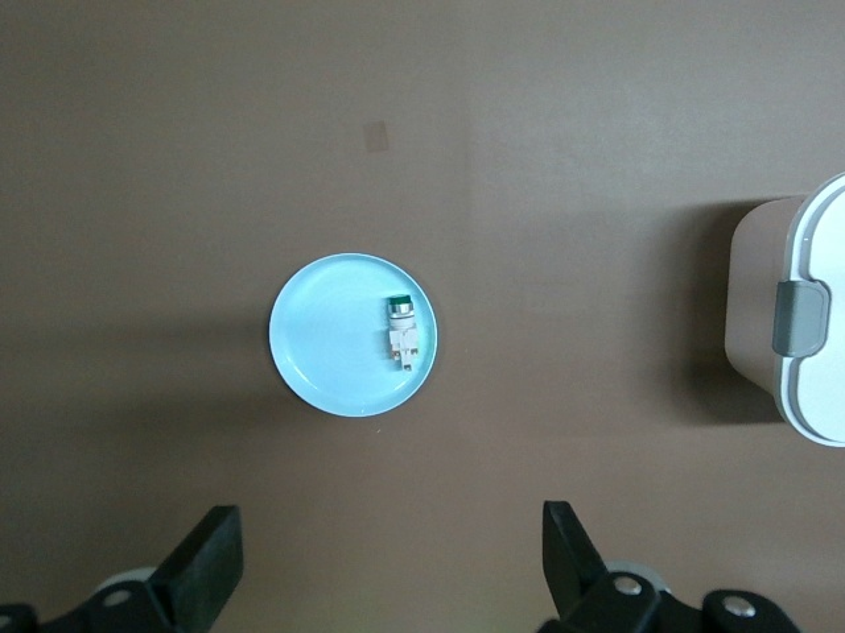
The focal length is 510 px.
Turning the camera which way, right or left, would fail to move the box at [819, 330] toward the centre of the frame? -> left
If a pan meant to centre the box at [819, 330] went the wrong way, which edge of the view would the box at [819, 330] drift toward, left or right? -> right
